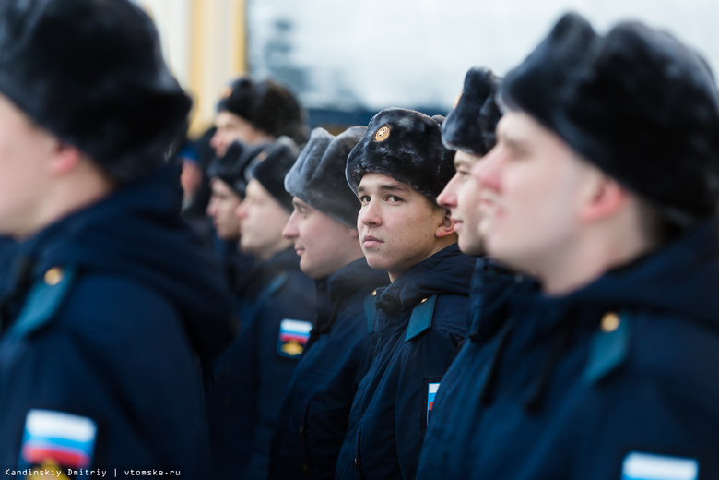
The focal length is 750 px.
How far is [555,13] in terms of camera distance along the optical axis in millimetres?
8156

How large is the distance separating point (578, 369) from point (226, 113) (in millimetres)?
5106

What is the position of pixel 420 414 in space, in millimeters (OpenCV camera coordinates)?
(192, 547, 2350)

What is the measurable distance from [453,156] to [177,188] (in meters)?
1.35

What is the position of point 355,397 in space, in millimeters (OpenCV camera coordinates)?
(-15, 569, 2719)

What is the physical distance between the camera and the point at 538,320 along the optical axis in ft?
4.86

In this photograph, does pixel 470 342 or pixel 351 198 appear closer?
pixel 470 342

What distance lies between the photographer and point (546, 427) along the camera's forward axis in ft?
4.50

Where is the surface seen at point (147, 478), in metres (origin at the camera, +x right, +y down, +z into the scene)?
(-0.41, 0.47, 1.47)

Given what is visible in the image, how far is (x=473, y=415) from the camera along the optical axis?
1.66 meters

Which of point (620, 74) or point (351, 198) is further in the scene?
point (351, 198)

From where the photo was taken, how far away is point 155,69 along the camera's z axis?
1.60 meters

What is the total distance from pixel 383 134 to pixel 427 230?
1.28 feet

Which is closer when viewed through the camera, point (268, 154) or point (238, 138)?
point (268, 154)

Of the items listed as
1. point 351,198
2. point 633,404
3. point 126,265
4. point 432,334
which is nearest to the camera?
point 633,404

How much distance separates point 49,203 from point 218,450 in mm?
2551

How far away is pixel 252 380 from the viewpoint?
3775 mm

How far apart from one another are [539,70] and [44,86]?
983 millimetres

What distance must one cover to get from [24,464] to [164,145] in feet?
2.33

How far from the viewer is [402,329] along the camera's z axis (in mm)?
2623

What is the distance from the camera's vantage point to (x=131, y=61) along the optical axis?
1.55m

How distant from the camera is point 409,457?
2312mm

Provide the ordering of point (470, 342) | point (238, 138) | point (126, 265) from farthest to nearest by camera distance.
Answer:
point (238, 138)
point (470, 342)
point (126, 265)
